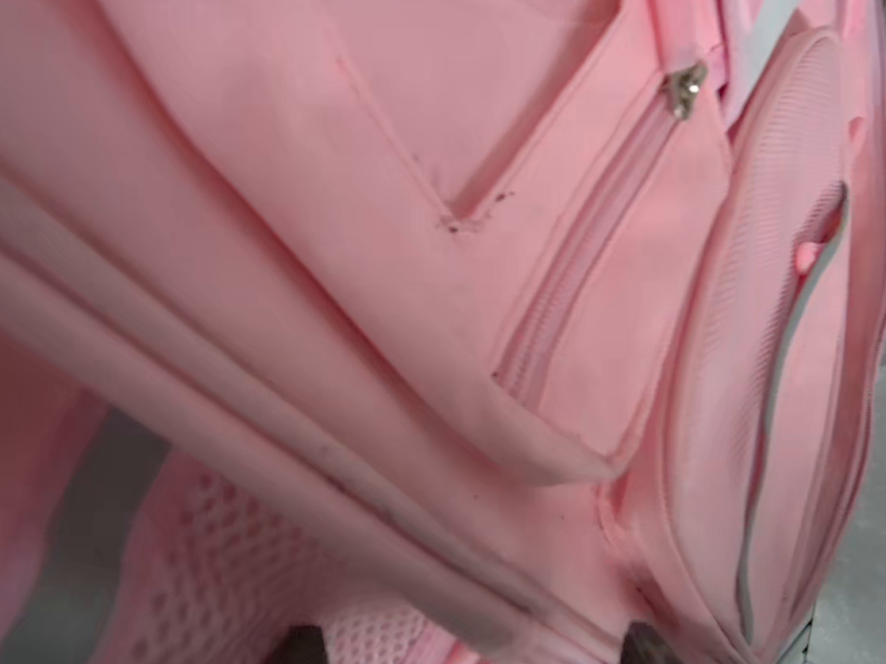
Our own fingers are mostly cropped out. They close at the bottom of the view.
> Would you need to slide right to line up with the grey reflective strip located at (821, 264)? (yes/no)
Yes.
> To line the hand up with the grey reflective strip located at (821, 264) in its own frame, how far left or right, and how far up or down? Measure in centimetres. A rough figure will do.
14 to the right; 2 up
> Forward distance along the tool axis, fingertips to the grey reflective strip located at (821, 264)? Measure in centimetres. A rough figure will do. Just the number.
14
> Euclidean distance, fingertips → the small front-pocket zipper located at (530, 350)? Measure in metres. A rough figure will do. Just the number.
0.05
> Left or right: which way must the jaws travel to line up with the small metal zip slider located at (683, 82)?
right
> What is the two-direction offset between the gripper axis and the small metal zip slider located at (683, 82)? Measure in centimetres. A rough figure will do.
5 to the right; 8 up
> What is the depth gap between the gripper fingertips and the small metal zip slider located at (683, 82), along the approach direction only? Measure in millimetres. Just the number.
77
